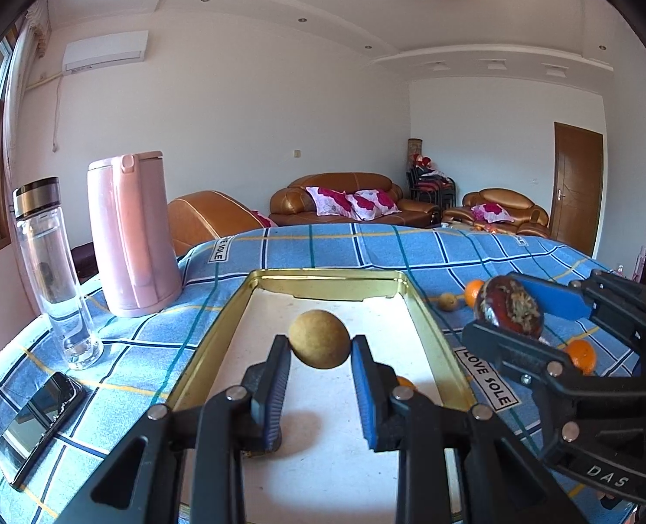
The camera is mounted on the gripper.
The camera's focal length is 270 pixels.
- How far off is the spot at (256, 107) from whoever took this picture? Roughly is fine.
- around 234cm
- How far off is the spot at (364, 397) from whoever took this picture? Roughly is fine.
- around 8cm
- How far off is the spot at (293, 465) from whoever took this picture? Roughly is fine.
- around 13cm
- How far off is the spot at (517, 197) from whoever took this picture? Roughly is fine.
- around 295cm
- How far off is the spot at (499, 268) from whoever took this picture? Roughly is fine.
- around 41cm
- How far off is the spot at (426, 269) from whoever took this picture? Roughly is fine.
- around 41cm
